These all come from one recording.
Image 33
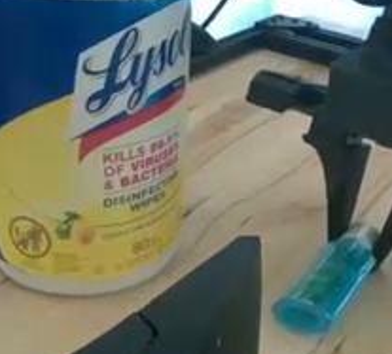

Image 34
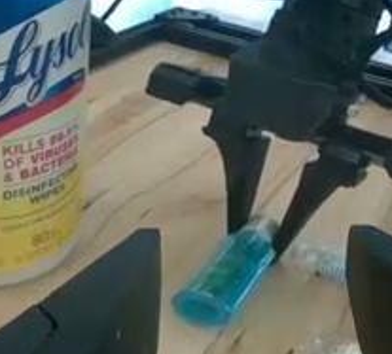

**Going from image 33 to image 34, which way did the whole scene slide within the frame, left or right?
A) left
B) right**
A)

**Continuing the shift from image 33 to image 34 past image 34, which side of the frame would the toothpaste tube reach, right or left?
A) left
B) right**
A)

